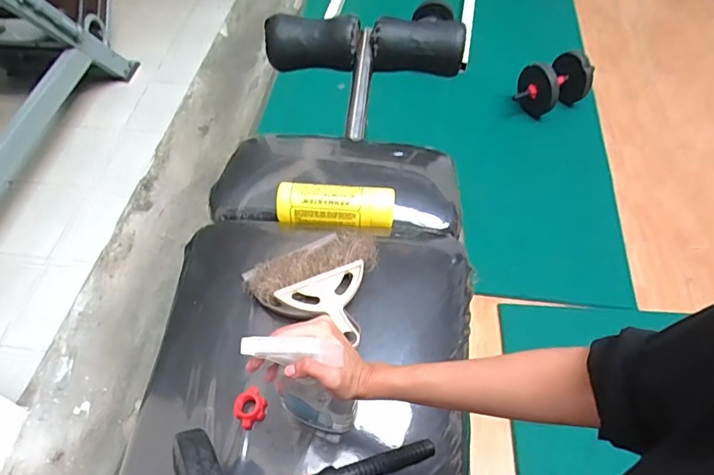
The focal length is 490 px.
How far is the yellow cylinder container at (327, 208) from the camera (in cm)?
81.4
